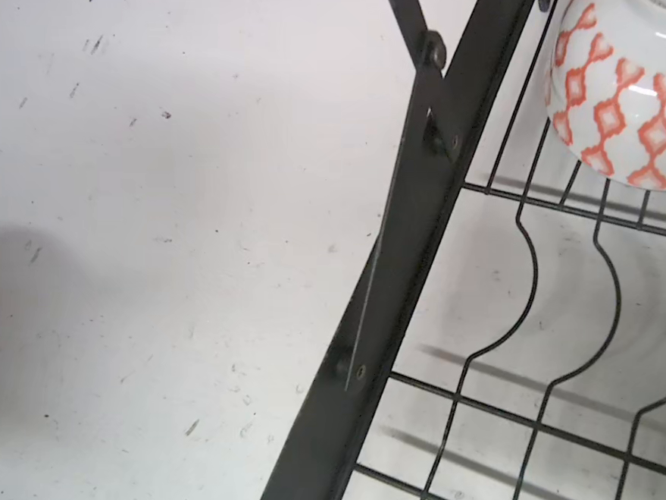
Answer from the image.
Depth-wise, point [199, 45] exceeds point [601, 240] by 175 mm.
Checking point [163, 24] against point [280, 359], the one with less depth is point [280, 359].
The camera's distance to point [284, 181] is greater than its distance to point [256, 476] by 64 mm.
A straight line from point [256, 476] to point [210, 325] would be 81 mm long.
